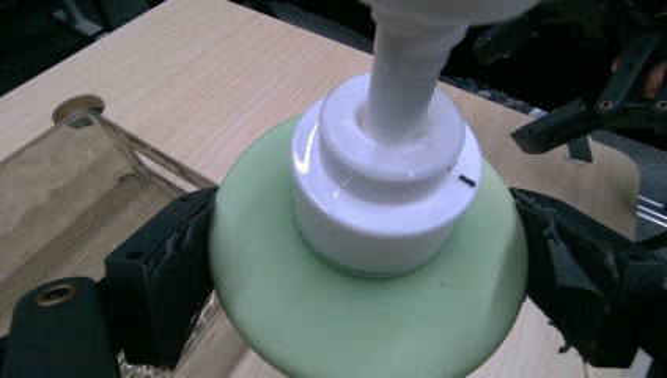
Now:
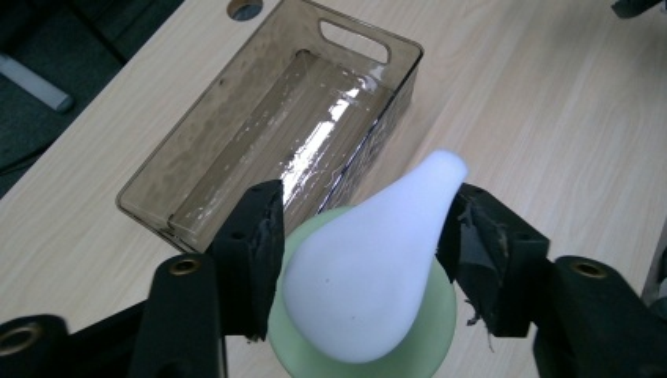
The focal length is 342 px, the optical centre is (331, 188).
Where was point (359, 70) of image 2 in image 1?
hidden
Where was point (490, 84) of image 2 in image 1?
hidden
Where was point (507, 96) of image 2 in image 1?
hidden
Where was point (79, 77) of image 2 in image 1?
out of view
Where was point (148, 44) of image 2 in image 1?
out of view
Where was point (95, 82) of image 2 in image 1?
out of view
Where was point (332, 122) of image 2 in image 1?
hidden
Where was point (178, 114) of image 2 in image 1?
out of view
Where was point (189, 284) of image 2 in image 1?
on the gripper
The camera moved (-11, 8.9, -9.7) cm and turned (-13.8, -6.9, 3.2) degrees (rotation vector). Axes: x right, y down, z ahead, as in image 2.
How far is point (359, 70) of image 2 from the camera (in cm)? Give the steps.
Match in image 1: hidden, so can't triangulate
Depth by eye ≈ 38.7 cm
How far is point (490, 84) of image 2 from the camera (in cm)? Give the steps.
Match in image 1: hidden, so can't triangulate
Depth by eye ≈ 37.7 cm
